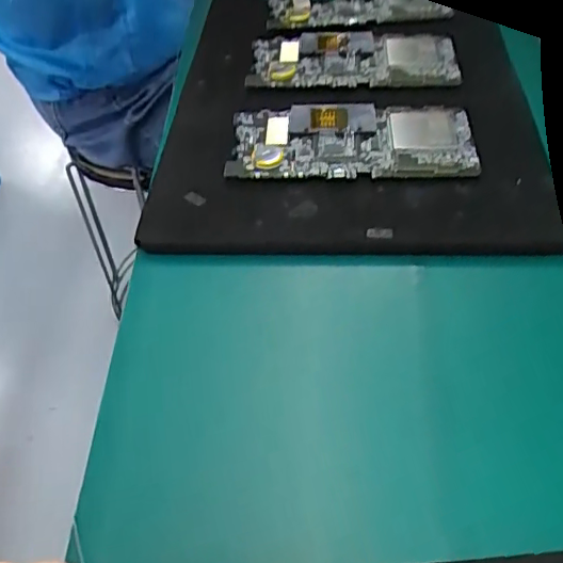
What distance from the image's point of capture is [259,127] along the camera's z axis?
1.249 feet

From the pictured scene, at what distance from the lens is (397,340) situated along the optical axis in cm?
34.7

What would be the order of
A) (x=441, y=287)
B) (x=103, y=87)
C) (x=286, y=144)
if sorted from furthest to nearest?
(x=103, y=87) > (x=286, y=144) > (x=441, y=287)

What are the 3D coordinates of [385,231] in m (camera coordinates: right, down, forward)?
(0.057, -0.027, 0.326)

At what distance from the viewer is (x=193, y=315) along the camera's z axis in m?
0.343

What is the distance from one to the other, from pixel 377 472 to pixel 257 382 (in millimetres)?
91

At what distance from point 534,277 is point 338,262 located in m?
0.108

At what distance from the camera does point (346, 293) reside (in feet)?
1.104

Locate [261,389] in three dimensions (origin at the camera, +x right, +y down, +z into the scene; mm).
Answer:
(-12, 65, 355)

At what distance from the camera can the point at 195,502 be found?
1.172ft

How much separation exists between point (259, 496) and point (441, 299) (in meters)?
0.161

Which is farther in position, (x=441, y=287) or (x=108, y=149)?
(x=108, y=149)

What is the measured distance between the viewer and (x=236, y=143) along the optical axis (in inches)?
14.49

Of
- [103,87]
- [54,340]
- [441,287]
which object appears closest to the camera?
[441,287]

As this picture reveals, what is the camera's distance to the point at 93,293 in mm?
1355

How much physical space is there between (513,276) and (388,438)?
119 millimetres

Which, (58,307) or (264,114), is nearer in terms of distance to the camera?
(264,114)

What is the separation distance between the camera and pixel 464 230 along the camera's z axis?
32.9cm

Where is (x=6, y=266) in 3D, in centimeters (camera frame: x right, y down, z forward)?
(-60.4, -3.4, 130.5)

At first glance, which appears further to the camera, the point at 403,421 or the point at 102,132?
the point at 102,132

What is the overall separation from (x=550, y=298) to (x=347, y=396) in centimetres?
12.8

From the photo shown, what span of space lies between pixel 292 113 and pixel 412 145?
0.081 metres

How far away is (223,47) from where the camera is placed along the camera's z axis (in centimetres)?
44.4
